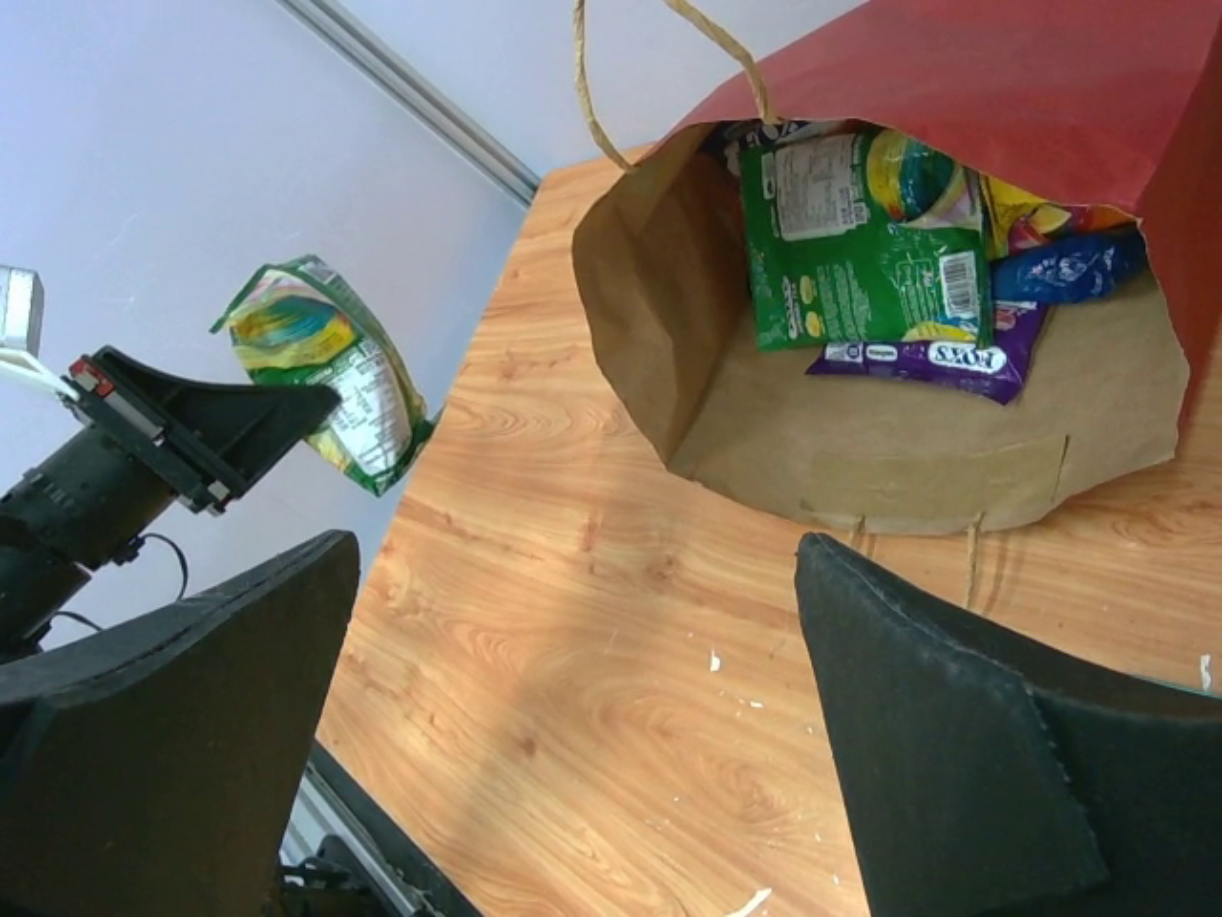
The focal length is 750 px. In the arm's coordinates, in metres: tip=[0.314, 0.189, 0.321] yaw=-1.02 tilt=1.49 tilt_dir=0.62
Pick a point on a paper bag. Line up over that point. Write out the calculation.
Paper bag: at (1083, 100)
Spot straight below the gripper: (1015, 777)
Offset right in the image ≈ 0.127 m
Offset up in the image ≈ 0.180 m
Image right, in the arm's axes = (cos(yaw), sin(yaw)) = (cos(-1.02), sin(-1.02)) = (0.523, -0.852)
Image up, in the arm's axes = (-sin(yaw), cos(yaw)) = (0.852, 0.523)
Move = offset right × image right + offset up × image up = 0.127 × (0.523, -0.852) + 0.180 × (0.852, 0.523) = (0.220, -0.014) m
Target = tip + move = (0.314, 0.189) + (0.220, -0.014) = (0.534, 0.175) m
Length of the move = √(0.220² + (-0.014)²) = 0.220 m
Lined up before the move (within 0.02 m)? 0.220 ≥ 0.02, so no
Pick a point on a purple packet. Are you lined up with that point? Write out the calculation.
Purple packet: at (995, 371)
Spot straight below the gripper: (1015, 777)
Offset right in the image ≈ 0.055 m, after correcting for the viewing angle (in raw pixels, the point is left of the landing spot)
Offset up in the image ≈ 0.206 m
Image right, in the arm's axes = (cos(yaw), sin(yaw)) = (cos(-1.02), sin(-1.02)) = (0.523, -0.852)
Image up, in the arm's axes = (-sin(yaw), cos(yaw)) = (0.852, 0.523)
Move = offset right × image right + offset up × image up = 0.055 × (0.523, -0.852) + 0.206 × (0.852, 0.523) = (0.204, 0.061) m
Target = tip + move = (0.314, 0.189) + (0.204, 0.061) = (0.518, 0.250) m
Length of the move = √(0.204² + 0.061²) = 0.213 m
Lined up (within 0.02 m)? 0.213 ≥ 0.02, so no
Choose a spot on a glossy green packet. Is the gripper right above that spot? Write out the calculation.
Glossy green packet: at (863, 218)
Spot straight below the gripper: (1015, 777)
Offset right in the image ≈ 0.026 m, after correcting for the viewing angle (in raw pixels, the point is left of the landing spot)
Offset up in the image ≈ 0.288 m
Image right, in the arm's axes = (cos(yaw), sin(yaw)) = (cos(-1.02), sin(-1.02)) = (0.523, -0.852)
Image up, in the arm's axes = (-sin(yaw), cos(yaw)) = (0.852, 0.523)
Move = offset right × image right + offset up × image up = 0.026 × (0.523, -0.852) + 0.288 × (0.852, 0.523) = (0.259, 0.128) m
Target = tip + move = (0.314, 0.189) + (0.259, 0.128) = (0.573, 0.317) m
Length of the move = √(0.259² + 0.128²) = 0.289 m
Lined up (within 0.02 m)? 0.289 ≥ 0.02, so no
